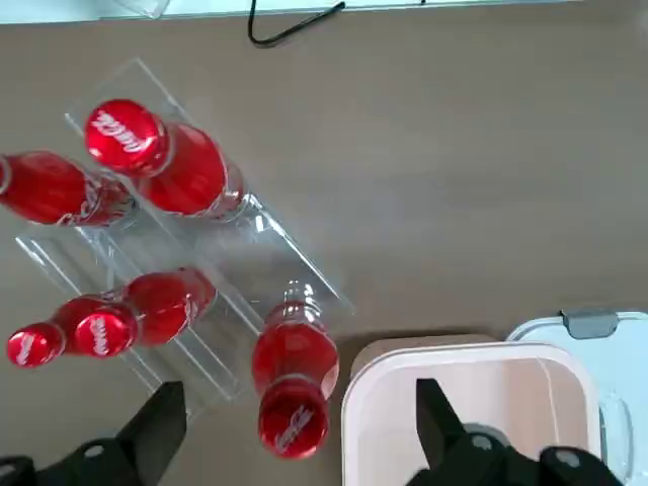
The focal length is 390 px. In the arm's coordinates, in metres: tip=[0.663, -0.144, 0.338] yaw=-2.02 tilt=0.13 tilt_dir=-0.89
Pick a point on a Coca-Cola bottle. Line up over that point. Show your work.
Coca-Cola bottle: pixel (293, 377)
Spot straight below the gripper: (304, 357)
Error right in the picture: about -0.005 m
Error up in the picture: about -0.004 m
Picture right, in the arm's axes = (cos(yaw), sin(yaw)) = (cos(-2.02), sin(-2.02)) = (-0.434, -0.901)
Picture up, in the arm's axes = (-sin(yaw), cos(yaw)) = (0.901, -0.434)
Move = error right * picture right + error up * picture up = -0.005 * (-0.434, -0.901) + (-0.004) * (0.901, -0.434) = (-0.001, 0.006) m
Goal = tip + move = (0.663, -0.144) + (-0.001, 0.006) = (0.662, -0.138) m
Distance to move = sqrt((-0.001)^2 + 0.006^2) = 0.006 m
Lined up already (within 0.02 m)? 0.006 < 0.02, so yes
